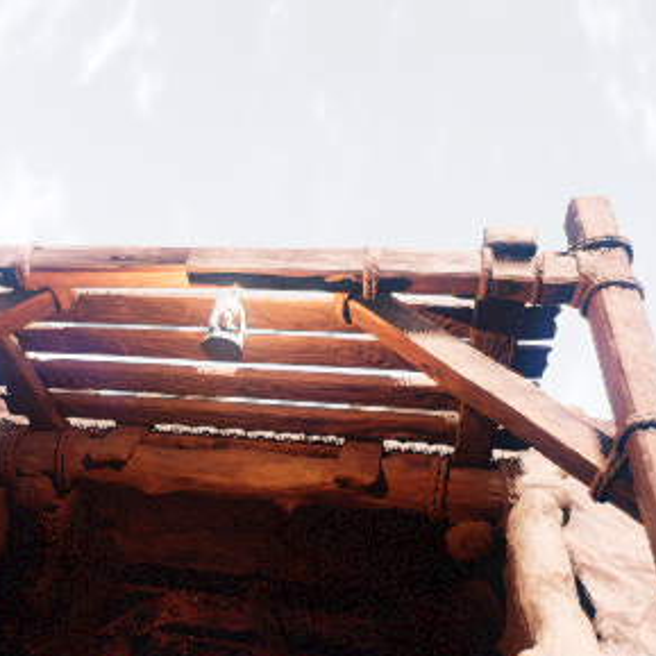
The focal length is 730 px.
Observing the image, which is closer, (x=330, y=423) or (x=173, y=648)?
(x=330, y=423)

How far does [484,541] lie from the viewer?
5.75m

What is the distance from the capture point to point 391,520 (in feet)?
21.2

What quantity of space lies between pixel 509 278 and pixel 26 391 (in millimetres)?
4104

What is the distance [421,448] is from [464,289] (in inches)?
98.6

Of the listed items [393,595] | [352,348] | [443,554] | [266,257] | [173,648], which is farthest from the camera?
[173,648]

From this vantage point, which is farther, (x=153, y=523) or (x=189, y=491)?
(x=153, y=523)

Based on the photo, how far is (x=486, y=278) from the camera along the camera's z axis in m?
4.19

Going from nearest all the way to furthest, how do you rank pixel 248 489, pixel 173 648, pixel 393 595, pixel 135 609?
pixel 248 489 → pixel 393 595 → pixel 135 609 → pixel 173 648

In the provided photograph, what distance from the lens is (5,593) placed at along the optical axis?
6.47 m

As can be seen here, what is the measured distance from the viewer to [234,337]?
4103mm

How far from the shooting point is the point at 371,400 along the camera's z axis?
18.9 feet

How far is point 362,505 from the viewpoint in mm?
5948

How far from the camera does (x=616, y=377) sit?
12.3ft

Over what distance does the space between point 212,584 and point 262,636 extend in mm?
1179

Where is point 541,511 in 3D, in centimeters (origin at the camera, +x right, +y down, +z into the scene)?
(151, 136, 546)

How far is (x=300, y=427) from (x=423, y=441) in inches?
39.8

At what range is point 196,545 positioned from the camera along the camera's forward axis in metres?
7.86

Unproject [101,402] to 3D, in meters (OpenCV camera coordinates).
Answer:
(-2.03, 0.68, 6.20)

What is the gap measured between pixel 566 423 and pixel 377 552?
3.94 meters

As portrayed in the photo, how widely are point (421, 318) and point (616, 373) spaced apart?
1.06m

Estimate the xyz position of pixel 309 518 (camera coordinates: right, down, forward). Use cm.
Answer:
(-20, 182, 679)

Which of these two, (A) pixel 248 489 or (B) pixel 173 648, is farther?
(B) pixel 173 648
